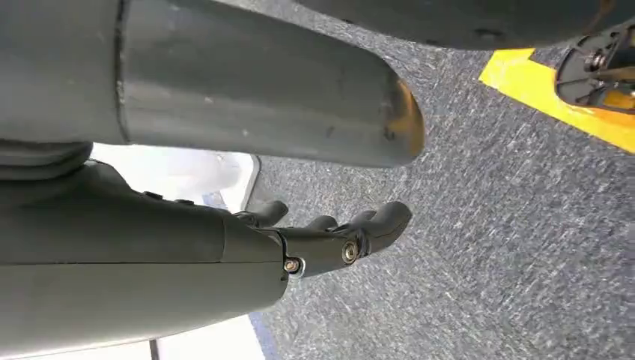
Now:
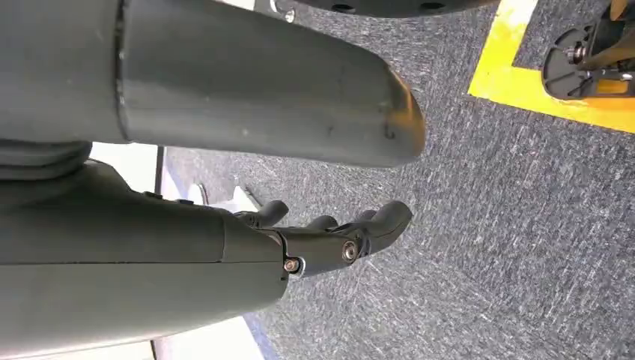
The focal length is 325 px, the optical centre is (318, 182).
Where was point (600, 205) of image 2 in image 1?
[577, 213]
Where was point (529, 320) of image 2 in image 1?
[487, 304]
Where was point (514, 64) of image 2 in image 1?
[532, 58]
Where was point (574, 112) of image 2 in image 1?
[577, 119]
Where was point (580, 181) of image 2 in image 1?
[566, 187]
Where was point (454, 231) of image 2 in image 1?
[437, 212]
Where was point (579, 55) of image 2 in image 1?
[597, 63]
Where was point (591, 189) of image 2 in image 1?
[574, 197]
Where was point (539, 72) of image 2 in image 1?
[554, 71]
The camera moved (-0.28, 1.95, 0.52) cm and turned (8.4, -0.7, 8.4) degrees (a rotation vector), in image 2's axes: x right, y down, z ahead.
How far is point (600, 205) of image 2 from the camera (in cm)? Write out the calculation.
In image 1: (577, 213)
Lens distortion: small
Corrected for the turn = (577, 213) rotated by (-8.4, 0.7, -8.4) degrees = (593, 222)
Shift in y = 222 - 205 = 17 px
Pixels from centre = 222 - 182 = 40 px
Depth = (focal length * move down - pixels from centre * move ahead) / shift = (325 * 1.95 - 40 * 0.52) / 17 = (633.75 - 20.8) / 17 = 612.95 / 17 = 36.1 cm
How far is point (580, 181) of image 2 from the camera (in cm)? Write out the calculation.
In image 1: (566, 187)
Lens distortion: small
Corrected for the turn = (566, 187) rotated by (-8.4, 0.7, -8.4) degrees = (575, 198)
Shift in y = 198 - 181 = 17 px
Pixels from centre = 198 - 182 = 16 px
Depth = (focal length * move down - pixels from centre * move ahead) / shift = (325 * 1.95 - 16 * 0.52) / 17 = (633.75 - 8.32) / 17 = 625.43 / 17 = 36.8 cm
